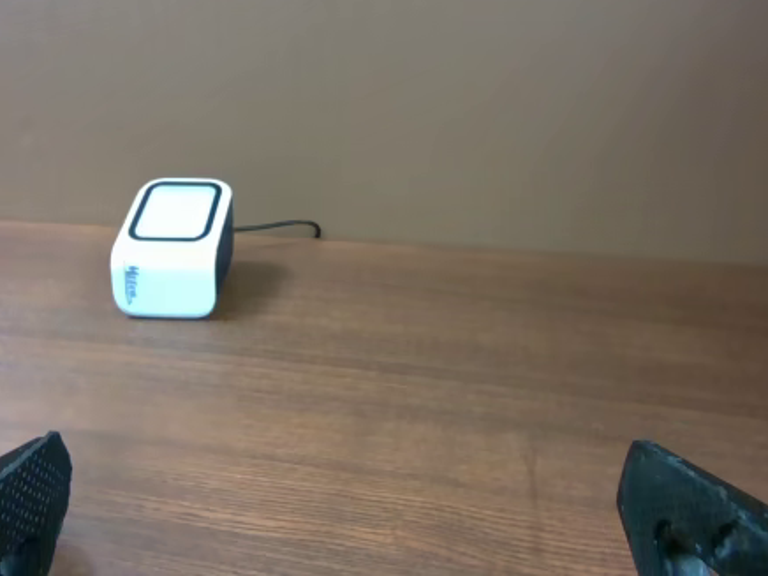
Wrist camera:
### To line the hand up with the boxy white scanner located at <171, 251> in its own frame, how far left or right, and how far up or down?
Left by 5.8 inches, down by 4.8 inches

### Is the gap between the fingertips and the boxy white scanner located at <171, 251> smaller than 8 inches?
Nope

